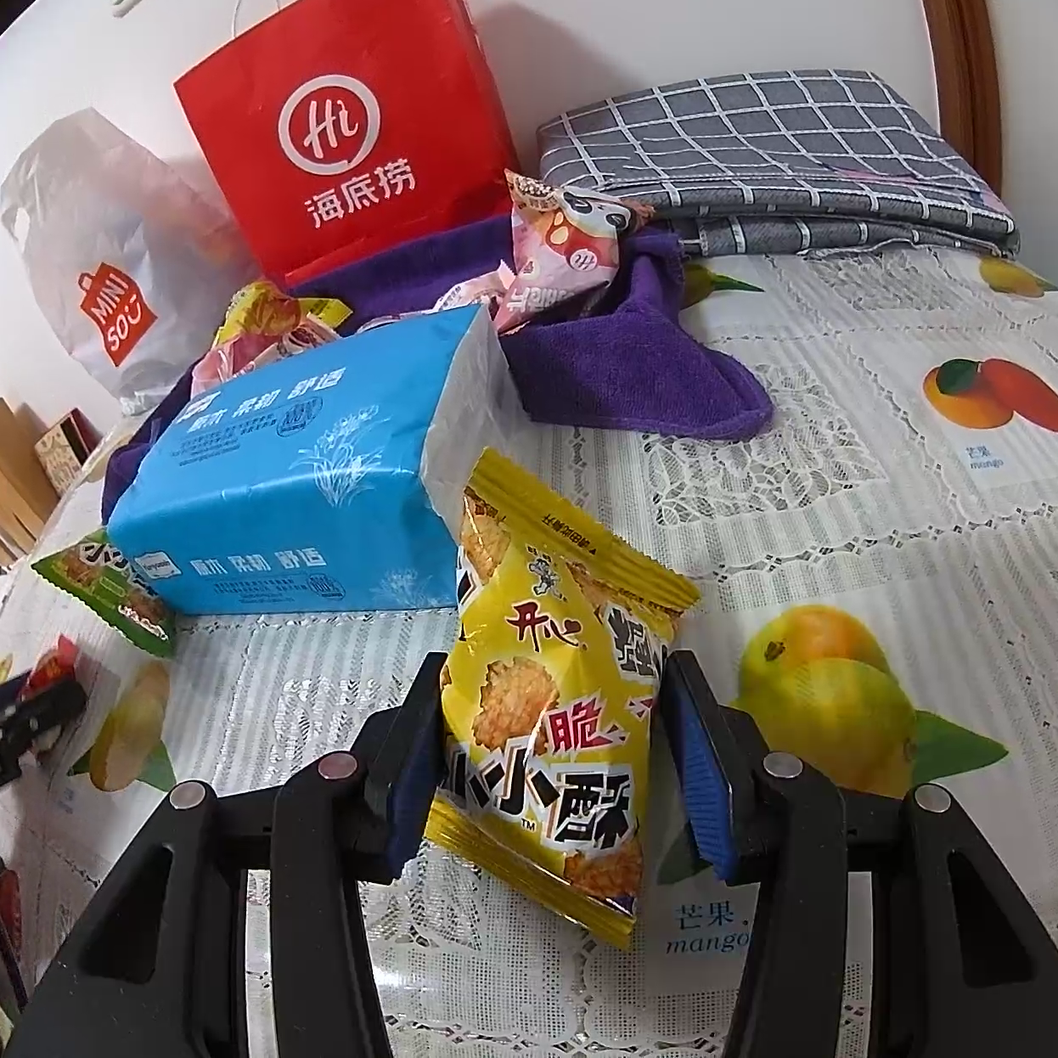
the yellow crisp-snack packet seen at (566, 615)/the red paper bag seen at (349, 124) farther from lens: the red paper bag
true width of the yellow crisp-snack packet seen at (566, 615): 4.0 cm
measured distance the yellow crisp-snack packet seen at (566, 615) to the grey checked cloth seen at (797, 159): 36.8 cm
